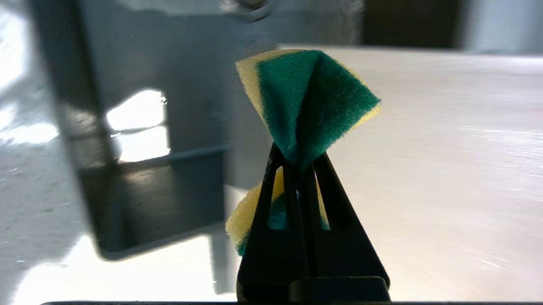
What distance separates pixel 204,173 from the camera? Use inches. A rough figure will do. 15 in from the camera.
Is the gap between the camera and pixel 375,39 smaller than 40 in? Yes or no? yes
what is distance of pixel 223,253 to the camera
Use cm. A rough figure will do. 28 cm, roughly.
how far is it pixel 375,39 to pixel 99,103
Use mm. 492 mm
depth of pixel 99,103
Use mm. 373 mm.
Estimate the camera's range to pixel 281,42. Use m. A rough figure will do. 0.52 m or so.
